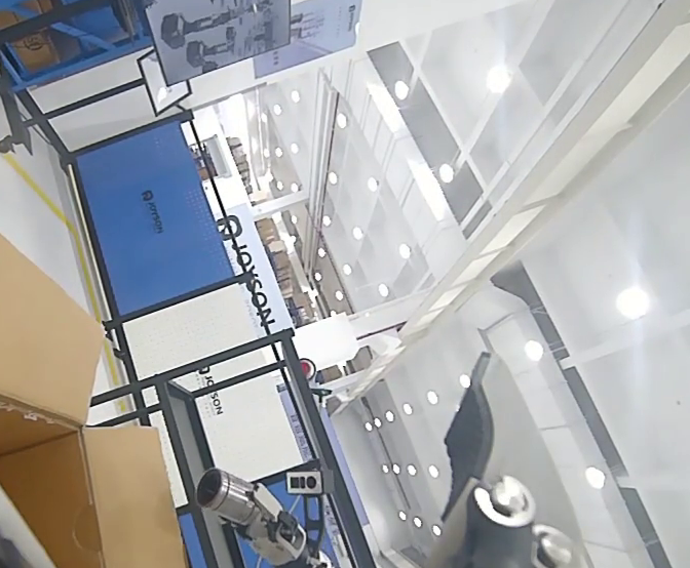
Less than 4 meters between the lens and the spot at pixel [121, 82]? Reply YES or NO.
YES
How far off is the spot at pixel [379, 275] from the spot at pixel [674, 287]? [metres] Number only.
2.88
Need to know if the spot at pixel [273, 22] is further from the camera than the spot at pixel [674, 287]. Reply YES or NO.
NO
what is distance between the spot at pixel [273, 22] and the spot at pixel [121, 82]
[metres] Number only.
1.14
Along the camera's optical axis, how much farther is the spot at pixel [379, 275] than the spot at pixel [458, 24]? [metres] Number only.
1.43
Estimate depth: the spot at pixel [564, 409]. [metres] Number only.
5.59
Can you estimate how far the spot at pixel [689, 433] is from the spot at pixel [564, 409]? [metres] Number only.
1.15
